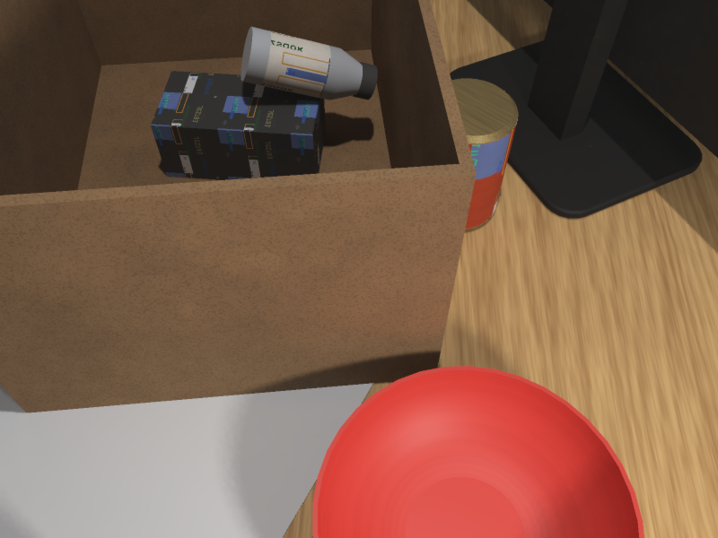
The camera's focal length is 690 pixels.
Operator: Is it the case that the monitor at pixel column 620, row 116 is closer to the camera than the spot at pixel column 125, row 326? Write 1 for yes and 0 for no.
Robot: 0
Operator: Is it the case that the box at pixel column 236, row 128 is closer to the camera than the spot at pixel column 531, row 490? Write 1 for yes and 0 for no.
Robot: 0
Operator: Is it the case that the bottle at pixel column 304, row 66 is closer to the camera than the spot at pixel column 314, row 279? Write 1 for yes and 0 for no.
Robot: 0
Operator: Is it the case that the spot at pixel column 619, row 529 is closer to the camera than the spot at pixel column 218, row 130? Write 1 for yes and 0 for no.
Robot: 1
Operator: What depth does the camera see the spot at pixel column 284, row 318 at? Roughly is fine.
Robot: Roughly 17 inches.
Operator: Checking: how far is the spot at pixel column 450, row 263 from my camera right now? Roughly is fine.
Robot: Roughly 16 inches.
